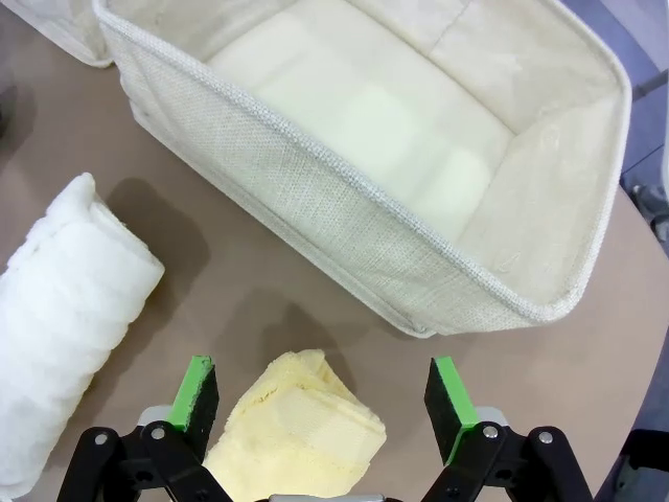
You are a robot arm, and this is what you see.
[request] what's the real distance the yellow towel @ <294, 429> to the white towel @ <63, 294>
Use cm. Just the number.
[reply] 13.6
[request] What is the direct line distance between pixel <167, 62> and pixel <514, 162>? Use cm. Just the number.
[reply] 25.3
[request] By what amount is pixel <459, 147> deeper than the yellow towel @ <294, 429>? Use cm. Just the number.
[reply] 10.2
[request] quick q: pixel <167, 62> farther from cam than the white towel @ <63, 294>? Reply YES or NO.
[reply] NO
[request] Would you say pixel <302, 404> sits under 34 cm away from the camera? Reply YES or NO.
[reply] YES
[request] Can you tell how far pixel <514, 162> is from the camera? Use cm. Just the number.
[reply] 26.9
